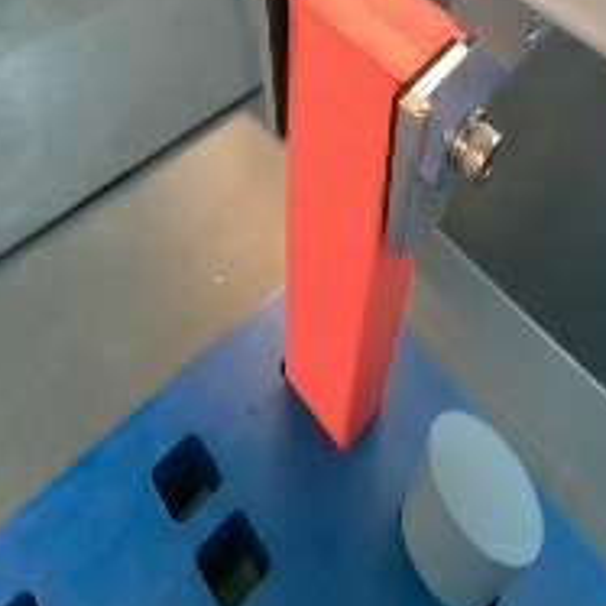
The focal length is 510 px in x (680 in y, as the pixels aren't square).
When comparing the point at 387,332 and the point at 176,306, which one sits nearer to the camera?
the point at 387,332

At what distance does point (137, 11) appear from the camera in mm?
354

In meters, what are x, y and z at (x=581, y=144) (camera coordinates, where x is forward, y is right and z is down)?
(0.268, 0.154, -0.066)

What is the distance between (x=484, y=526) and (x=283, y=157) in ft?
0.861

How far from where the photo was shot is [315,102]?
12.7cm

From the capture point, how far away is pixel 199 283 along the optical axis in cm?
32.0

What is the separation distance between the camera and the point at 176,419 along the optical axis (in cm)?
22.7

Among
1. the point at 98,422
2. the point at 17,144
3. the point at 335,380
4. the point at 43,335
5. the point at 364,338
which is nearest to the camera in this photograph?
the point at 364,338

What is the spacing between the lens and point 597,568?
0.204 metres

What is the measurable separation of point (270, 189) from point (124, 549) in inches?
8.23

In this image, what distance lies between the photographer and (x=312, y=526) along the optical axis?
0.209 m

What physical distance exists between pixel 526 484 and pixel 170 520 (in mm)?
135

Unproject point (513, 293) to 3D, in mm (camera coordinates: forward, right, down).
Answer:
(322, 137, -5)

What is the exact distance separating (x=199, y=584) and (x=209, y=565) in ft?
0.068

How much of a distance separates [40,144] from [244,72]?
0.153 m

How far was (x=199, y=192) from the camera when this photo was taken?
35.3 cm

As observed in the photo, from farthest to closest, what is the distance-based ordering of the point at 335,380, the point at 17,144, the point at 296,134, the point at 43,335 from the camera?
1. the point at 17,144
2. the point at 43,335
3. the point at 335,380
4. the point at 296,134

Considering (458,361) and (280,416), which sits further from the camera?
(458,361)

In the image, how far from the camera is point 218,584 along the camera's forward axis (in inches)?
9.30

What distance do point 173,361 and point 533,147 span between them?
229mm

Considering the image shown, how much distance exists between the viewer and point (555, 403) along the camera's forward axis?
11.53 inches

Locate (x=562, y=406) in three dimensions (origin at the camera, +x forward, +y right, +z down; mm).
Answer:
(292, 152, 46)

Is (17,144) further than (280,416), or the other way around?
(17,144)
